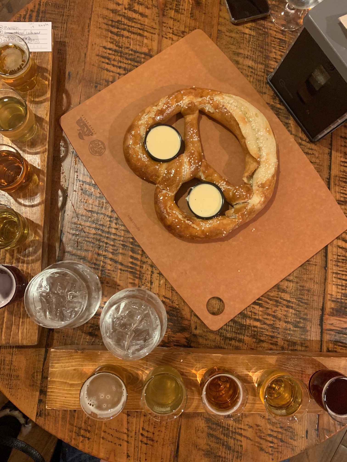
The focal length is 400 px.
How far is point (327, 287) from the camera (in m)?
0.608
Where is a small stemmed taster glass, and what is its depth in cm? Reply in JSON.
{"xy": [104, 392], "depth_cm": 54.4}
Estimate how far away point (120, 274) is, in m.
0.600
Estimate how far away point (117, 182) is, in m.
0.615
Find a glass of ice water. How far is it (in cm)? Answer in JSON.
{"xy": [63, 295], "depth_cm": 55.5}
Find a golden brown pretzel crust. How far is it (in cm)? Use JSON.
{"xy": [196, 161], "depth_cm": 58.8}
